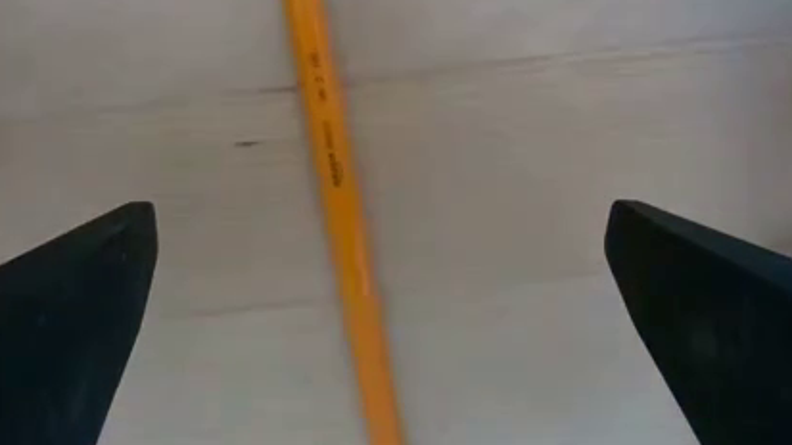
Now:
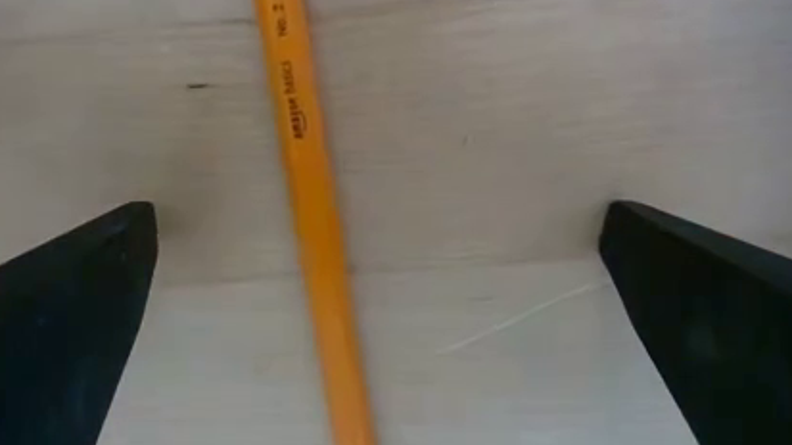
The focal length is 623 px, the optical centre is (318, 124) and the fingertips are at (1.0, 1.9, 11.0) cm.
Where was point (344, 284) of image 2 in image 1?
[375, 304]
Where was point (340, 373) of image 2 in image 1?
[374, 382]
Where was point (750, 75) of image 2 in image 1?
[699, 121]
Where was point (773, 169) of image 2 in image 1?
[723, 197]
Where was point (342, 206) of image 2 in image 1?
[372, 240]
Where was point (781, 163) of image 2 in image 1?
[729, 192]
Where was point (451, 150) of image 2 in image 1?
[463, 190]
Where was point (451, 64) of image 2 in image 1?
[461, 118]
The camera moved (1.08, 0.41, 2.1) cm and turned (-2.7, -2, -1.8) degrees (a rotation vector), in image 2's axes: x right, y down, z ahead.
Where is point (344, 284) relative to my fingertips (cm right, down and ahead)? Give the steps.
Match in image 1: (375, 304)
Lens distortion: small
With the camera's turn undone = (375, 304) rotated by (2.7, 2, 1.8) degrees = (391, 275)
Disparity in x = 391 − 344 = 47 px
Pixels from centre = 391 − 318 = 73 px
Depth = (focal length × move right − pixels from centre × move ahead) ÷ disparity = (623 × 1.08 − 73 × 2.1) ÷ 47 = (672.84 − 153.3) ÷ 47 = 519.54 ÷ 47 = 11.1 cm
Right of the camera = (x − centre x) × depth ÷ focal length = (344 − 318) × 11.1 ÷ 623 = 0.5 cm
Down from the camera = (y − centre y) × depth ÷ focal length = (284 − 124) × 11.1 ÷ 623 = 2.9 cm
From the fingertips = (right, down, depth) − fingertips = (0.5, 2.9, 11.1) − (1.0, 1.9, 11.0) = (-0.5, 1.0, 0.1) cm
Would closing now pinch that exact spot? yes
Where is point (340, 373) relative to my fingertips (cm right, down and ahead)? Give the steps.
Match in image 1: (374, 382)
Lens distortion: small
With the camera's turn undone = (374, 382) rotated by (2.7, 2, 1.8) degrees = (387, 351)
Disparity in x = 387 − 340 = 47 px
Pixels from centre = 387 − 318 = 69 px
Depth = (focal length × move right − pixels from centre × move ahead) ÷ disparity = (623 × 1.08 − 69 × 2.1) ÷ 47 = (672.84 − 144.9) ÷ 47 = 527.94 ÷ 47 = 11.2 cm
Right of the camera = (x − centre x) × depth ÷ focal length = (340 − 318) × 11.2 ÷ 623 = 0.4 cm
Down from the camera = (y − centre y) × depth ÷ focal length = (373 − 124) × 11.2 ÷ 623 = 4.5 cm
From the fingertips = (right, down, depth) − fingertips = (0.4, 4.5, 11.2) − (1.0, 1.9, 11.0) = (-0.6, 2.6, 0.2) cm
Would closing now pinch that exact spot? no
